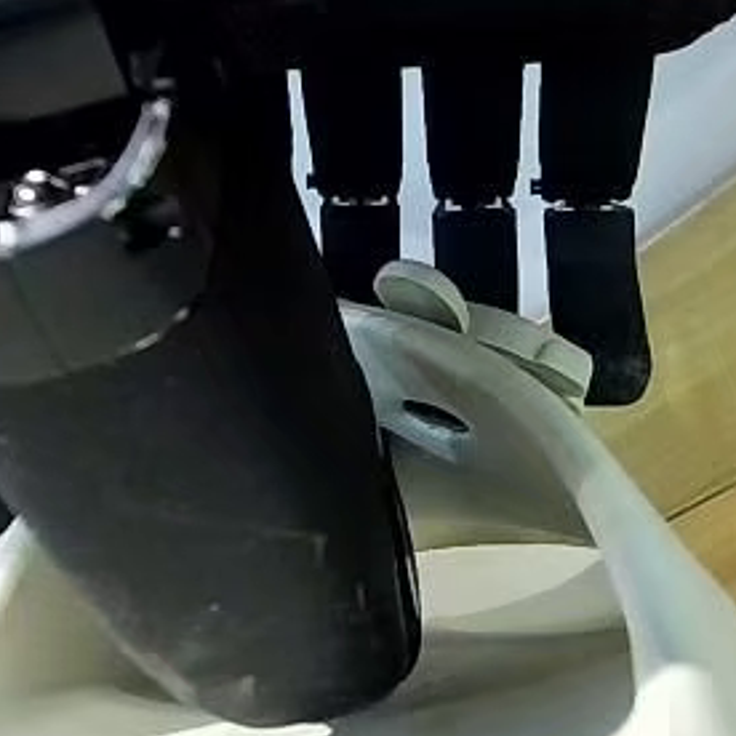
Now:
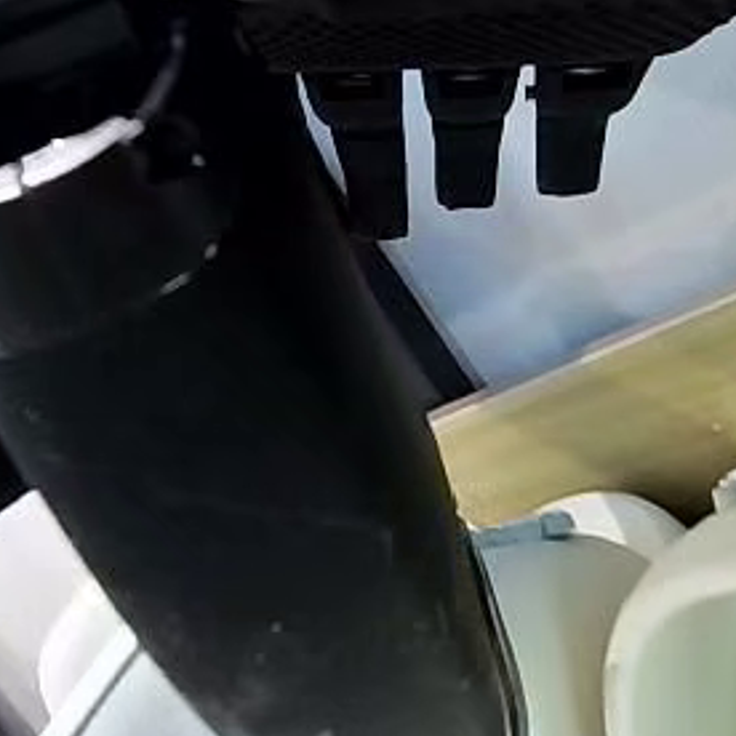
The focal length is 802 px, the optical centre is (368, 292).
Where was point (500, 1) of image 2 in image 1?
on the gripper
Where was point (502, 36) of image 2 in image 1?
on the gripper
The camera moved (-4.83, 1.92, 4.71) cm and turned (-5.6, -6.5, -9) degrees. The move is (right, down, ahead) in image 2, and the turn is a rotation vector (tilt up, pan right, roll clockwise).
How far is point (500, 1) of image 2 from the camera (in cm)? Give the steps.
Match in image 1: it moves with the camera, so can't triangulate
Estimated depth ≈ 6.3 cm
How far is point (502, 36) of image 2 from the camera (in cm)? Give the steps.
Match in image 1: it moves with the camera, so can't triangulate
Estimated depth ≈ 7.0 cm
